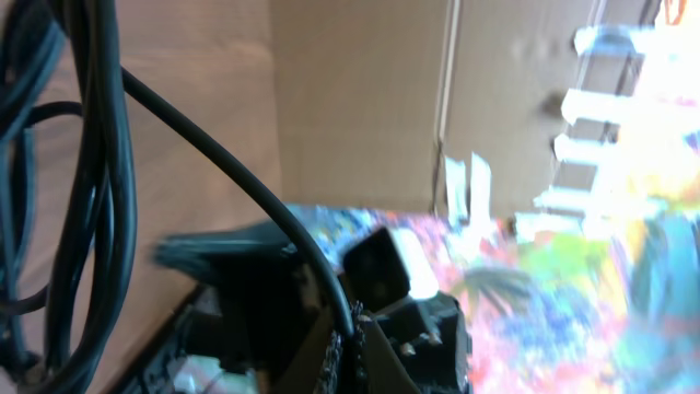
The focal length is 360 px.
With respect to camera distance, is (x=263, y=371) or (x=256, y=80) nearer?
(x=263, y=371)

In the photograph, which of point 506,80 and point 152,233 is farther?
point 506,80

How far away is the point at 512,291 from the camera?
1.110m

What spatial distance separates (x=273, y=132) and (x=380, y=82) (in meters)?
0.303

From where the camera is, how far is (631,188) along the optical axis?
2.989 ft

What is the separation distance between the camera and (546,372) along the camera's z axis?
1.239 m

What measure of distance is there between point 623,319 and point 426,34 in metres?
1.052

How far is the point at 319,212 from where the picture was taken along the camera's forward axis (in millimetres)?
1080

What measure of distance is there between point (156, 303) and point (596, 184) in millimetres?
1023

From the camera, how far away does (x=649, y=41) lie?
761 millimetres

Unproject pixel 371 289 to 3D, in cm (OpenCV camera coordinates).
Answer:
(1.1, 5.0, 19.6)

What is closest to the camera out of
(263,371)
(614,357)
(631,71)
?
(263,371)

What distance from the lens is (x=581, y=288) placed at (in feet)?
3.511

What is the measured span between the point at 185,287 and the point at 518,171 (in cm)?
82.3

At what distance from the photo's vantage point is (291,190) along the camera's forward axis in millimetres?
1042

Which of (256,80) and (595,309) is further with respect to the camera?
(595,309)

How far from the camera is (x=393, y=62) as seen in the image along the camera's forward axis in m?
0.847

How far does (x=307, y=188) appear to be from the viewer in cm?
103.4

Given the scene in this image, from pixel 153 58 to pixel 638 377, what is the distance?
1.620 m

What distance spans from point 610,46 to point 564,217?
1.427 ft

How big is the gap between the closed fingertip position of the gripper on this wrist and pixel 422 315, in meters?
0.096

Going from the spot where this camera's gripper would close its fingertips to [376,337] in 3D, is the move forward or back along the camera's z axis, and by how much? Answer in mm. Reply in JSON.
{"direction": "back", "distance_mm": 22}

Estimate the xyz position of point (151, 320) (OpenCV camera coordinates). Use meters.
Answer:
(-0.279, 0.171, 0.493)

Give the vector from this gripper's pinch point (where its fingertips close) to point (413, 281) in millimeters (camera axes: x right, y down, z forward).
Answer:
(33, 10, 87)

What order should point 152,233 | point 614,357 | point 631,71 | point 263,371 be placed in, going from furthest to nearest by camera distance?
point 614,357
point 631,71
point 152,233
point 263,371

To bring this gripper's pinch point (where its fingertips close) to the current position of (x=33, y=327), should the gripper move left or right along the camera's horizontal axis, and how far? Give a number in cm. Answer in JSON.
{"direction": "left", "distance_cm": 28.9}

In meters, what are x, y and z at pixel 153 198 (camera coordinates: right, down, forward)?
(-0.268, 0.001, 0.480)
